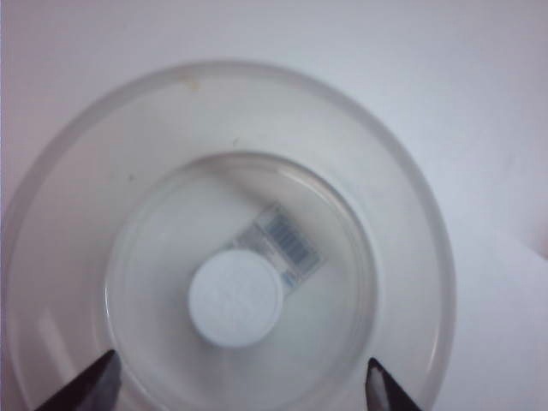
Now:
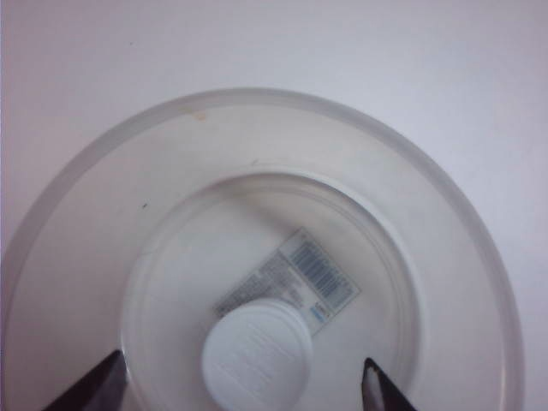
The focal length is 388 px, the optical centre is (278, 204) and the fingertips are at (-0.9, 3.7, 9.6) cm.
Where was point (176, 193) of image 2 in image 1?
[163, 166]
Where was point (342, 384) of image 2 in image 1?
[308, 336]
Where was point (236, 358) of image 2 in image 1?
[218, 295]
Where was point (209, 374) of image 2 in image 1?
[194, 307]
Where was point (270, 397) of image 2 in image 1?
[247, 328]
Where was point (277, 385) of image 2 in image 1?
[254, 319]
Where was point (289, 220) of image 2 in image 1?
[265, 195]
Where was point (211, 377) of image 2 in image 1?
[196, 309]
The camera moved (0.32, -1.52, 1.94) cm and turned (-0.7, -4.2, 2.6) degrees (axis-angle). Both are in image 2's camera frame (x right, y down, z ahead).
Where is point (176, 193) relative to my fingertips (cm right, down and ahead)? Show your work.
Same point in image 1: (163, 166)
Lens distortion: small
Corrected for the turn = (163, 166) rotated by (0.7, 4.2, -2.6) degrees = (192, 166)
Parallax in y = 166 − 193 = -27 px
Pixels from centre = 166 − 204 = -38 px
Depth = (focal length × move down − pixels from centre × move ahead) / parallax = (388 × (-1.52) − (-38) × 1.94) / (-27) = (-589.76 − (-73.72)) / (-27) = -516.04 / (-27) = 19.1 cm
Right of the camera = (x − centre x) × depth / focal length = (176 − 278) × 19.1 / 388 = -5.0 cm
Down from the camera = (y − centre y) × depth / focal length = (193 − 204) × 19.1 / 388 = -0.5 cm
From the fingertips = (right, down, depth) − fingertips = (-5.0, -0.5, 19.1) − (-0.9, 3.7, 9.6) = (-4.1, -4.2, 9.5) cm
Between the fingers? no
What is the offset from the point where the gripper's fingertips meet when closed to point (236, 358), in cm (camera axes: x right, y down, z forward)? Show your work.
Same point in image 1: (218, 295)
Lens distortion: small
Corrected for the turn = (218, 295) rotated by (0.7, 4.2, -2.6) degrees = (251, 291)
Parallax in y = 291 − 358 = -67 px
Pixels from centre = 291 − 204 = 87 px
Depth = (focal length × move down − pixels from centre × move ahead) / parallax = (388 × (-1.52) − 87 × 1.94) / (-67) = (-589.76 − 168.78) / (-67) = -758.54 / (-67) = 11.3 cm
Right of the camera = (x − centre x) × depth / focal length = (236 − 278) × 11.3 / 388 = -1.2 cm
Down from the camera = (y − centre y) × depth / focal length = (358 − 204) × 11.3 / 388 = 4.5 cm
From the fingertips = (right, down, depth) − fingertips = (-1.2, 4.5, 11.3) − (-0.9, 3.7, 9.6) = (-0.3, 0.8, 1.7) cm
Between the fingers? maybe
